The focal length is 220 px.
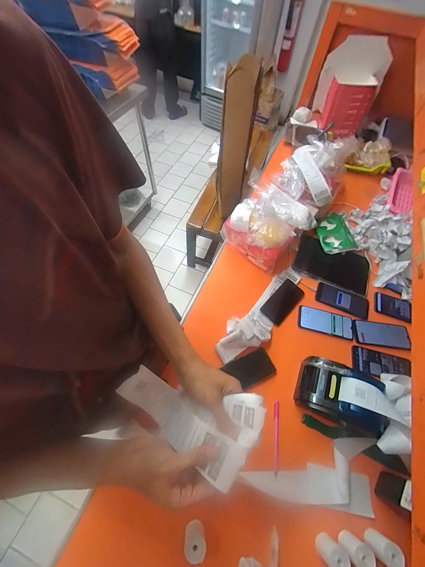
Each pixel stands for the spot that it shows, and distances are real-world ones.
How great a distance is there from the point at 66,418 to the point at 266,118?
2380mm

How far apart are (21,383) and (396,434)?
2.123 feet

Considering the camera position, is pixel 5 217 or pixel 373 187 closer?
pixel 5 217

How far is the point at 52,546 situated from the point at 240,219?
4.765 ft

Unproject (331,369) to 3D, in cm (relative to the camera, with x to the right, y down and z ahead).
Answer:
(29.2, 21.2, 54.6)

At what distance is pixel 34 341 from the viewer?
209 millimetres

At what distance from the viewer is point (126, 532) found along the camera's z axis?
493 mm

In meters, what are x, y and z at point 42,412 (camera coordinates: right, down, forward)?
(-0.200, 0.152, 0.260)

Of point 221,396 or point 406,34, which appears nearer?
point 221,396

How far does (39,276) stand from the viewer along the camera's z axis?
204 millimetres

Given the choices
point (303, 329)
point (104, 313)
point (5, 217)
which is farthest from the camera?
point (303, 329)

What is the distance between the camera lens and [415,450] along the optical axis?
0.25 meters

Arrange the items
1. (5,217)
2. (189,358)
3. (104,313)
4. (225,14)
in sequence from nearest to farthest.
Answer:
(5,217), (104,313), (189,358), (225,14)

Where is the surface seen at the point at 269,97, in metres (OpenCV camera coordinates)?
(0.496, -1.624, 1.942)

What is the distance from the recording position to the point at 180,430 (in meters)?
0.34

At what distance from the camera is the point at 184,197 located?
189.4 centimetres

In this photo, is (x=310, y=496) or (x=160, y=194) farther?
(x=160, y=194)

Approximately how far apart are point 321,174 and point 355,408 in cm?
70.5

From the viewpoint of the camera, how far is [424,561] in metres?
0.21

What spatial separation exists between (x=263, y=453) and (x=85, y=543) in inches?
16.49

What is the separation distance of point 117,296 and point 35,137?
0.22 meters

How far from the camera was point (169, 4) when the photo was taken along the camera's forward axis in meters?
1.62

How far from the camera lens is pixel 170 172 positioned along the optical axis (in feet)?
6.41
